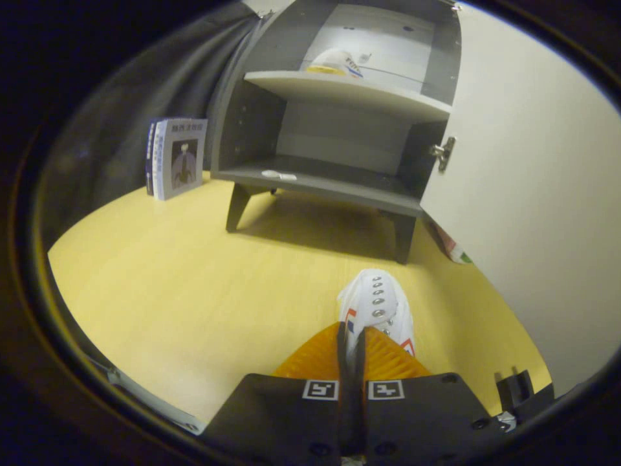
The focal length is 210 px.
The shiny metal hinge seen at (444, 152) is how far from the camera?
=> Roughly 23 cm
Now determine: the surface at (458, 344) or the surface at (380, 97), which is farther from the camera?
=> The surface at (380, 97)
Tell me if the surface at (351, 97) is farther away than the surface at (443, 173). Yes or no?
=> Yes
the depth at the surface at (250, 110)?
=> Roughly 30 cm
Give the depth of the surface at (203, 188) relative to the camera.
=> Roughly 49 cm
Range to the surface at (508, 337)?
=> Roughly 19 cm
